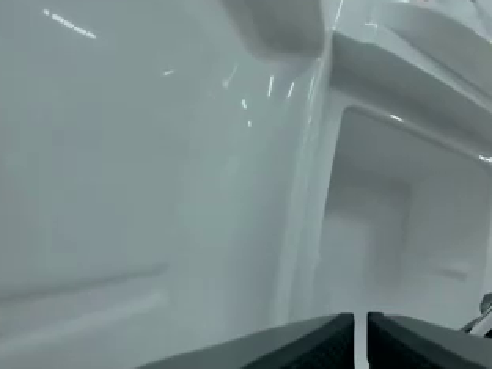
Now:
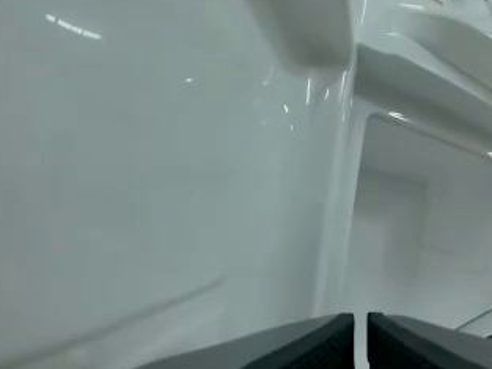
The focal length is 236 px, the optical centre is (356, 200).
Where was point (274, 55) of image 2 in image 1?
[238, 39]
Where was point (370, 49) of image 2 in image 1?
[346, 38]
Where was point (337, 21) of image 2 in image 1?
[307, 5]
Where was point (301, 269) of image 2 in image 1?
[262, 266]
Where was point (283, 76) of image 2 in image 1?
[251, 62]
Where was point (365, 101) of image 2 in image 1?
[341, 93]
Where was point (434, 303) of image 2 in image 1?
[417, 308]
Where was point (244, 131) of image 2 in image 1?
[199, 114]
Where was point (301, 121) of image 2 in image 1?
[267, 109]
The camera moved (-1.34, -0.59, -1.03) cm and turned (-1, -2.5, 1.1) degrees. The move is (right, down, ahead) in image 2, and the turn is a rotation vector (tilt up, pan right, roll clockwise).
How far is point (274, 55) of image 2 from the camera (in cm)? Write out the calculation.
Match in image 1: (238, 39)
Lens distortion: too large to triangulate
Depth by eye ≈ 11.2 cm
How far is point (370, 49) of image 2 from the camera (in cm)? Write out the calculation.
Match in image 1: (346, 38)
Lens distortion: too large to triangulate
Depth by eye ≈ 16.7 cm
